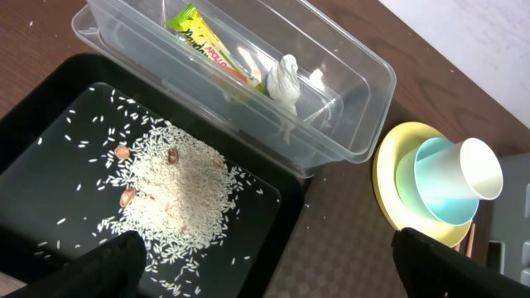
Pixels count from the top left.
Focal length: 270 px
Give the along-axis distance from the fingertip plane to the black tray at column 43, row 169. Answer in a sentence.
The along-axis distance from the fingertips to the black tray at column 43, row 169 works out to 14.5 cm.
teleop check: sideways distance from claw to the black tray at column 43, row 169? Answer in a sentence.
The TCP must translate sideways to align with the black tray at column 43, row 169, by 20.9 cm to the left.
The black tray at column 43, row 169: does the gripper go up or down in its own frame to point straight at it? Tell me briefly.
You'd move down.
